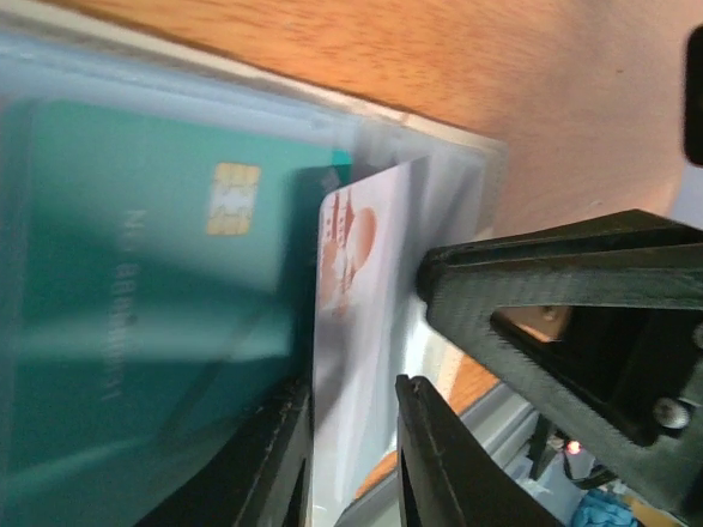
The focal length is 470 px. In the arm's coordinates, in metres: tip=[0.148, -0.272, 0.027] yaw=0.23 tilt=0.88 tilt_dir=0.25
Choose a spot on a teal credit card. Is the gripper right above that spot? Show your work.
Teal credit card: pixel (165, 232)
Where the gripper would land: (321, 380)
Gap right in the image ≈ -0.024 m
Gap up in the image ≈ 0.041 m
Image right, in the arm's axes = (cos(yaw), sin(yaw)) = (cos(0.23), sin(0.23)) = (0.974, 0.228)
Image up, in the arm's axes = (-sin(yaw), cos(yaw)) = (-0.228, 0.974)
Move = gap right × image right + gap up × image up = -0.024 × (0.974, 0.228) + 0.041 × (-0.228, 0.974) = (-0.033, 0.034) m
Goal = tip + move = (0.148, -0.272) + (-0.033, 0.034) = (0.115, -0.238) m
Length of the move = √((-0.033)² + 0.034²) = 0.047 m
Lined up (within 0.02 m)? 0.047 ≥ 0.02, so no
